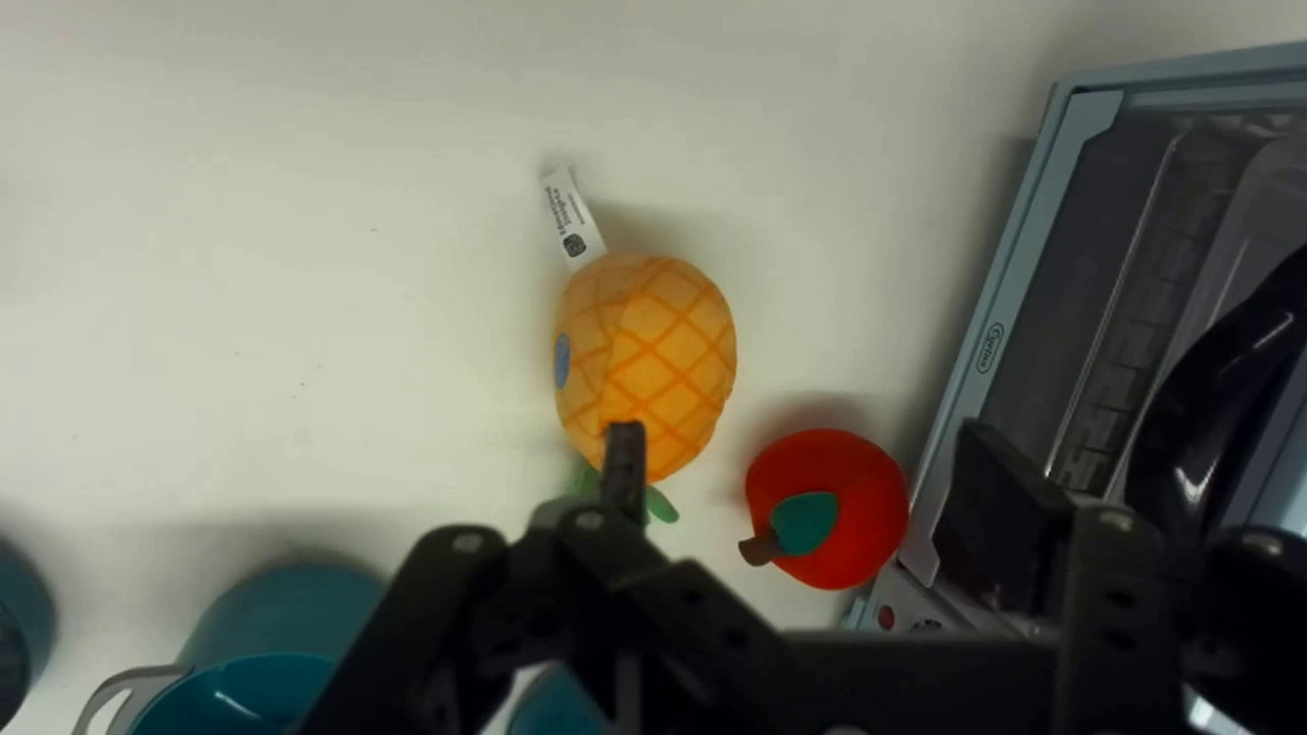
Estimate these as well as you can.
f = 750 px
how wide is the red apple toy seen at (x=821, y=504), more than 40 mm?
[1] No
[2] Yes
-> [2] Yes
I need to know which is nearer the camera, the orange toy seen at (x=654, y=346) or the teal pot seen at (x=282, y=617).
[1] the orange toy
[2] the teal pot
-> [1] the orange toy
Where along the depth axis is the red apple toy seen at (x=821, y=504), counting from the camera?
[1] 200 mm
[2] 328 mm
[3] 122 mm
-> [2] 328 mm
